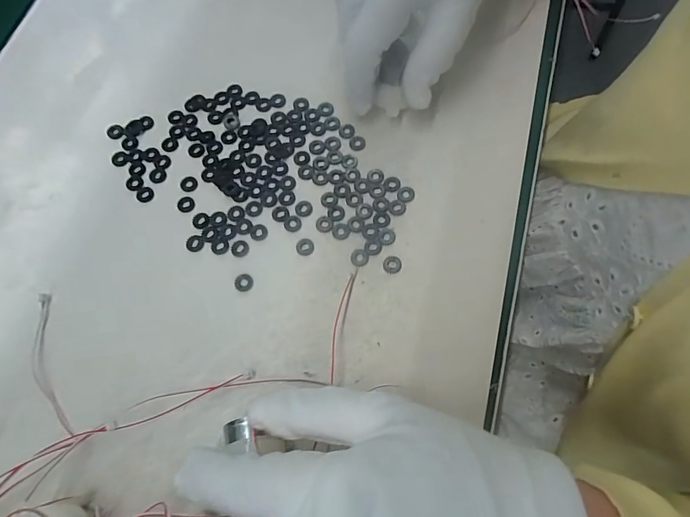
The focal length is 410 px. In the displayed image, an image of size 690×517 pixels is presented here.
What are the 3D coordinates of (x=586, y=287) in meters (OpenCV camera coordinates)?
(0.162, 0.019, 0.268)

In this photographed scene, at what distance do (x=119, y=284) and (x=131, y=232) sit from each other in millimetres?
34

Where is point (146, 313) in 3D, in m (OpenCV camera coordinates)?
(-0.116, 0.032, 0.242)

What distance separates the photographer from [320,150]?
0.27m

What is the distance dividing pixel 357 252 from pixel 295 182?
0.207 feet

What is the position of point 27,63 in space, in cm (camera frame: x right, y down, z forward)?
(-23.2, -14.3, 30.6)

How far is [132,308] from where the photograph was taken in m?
0.24

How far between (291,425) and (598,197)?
0.22 metres

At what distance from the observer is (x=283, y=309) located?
239 millimetres

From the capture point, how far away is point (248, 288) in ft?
0.80

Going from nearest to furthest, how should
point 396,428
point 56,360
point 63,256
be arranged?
point 396,428
point 56,360
point 63,256

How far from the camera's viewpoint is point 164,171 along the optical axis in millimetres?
271

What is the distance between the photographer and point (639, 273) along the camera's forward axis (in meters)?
0.22

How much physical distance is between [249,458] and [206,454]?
0.03 metres

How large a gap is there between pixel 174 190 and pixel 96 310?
8.5 centimetres

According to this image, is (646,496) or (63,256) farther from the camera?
(63,256)

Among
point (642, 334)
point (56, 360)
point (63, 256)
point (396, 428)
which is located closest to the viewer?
point (396, 428)

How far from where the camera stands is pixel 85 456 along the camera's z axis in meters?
0.22

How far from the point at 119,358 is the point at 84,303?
0.04 m

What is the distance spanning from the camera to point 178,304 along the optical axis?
0.795ft

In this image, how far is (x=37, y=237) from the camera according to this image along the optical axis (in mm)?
266

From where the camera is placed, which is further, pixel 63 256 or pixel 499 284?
pixel 63 256

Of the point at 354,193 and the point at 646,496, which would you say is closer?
the point at 646,496
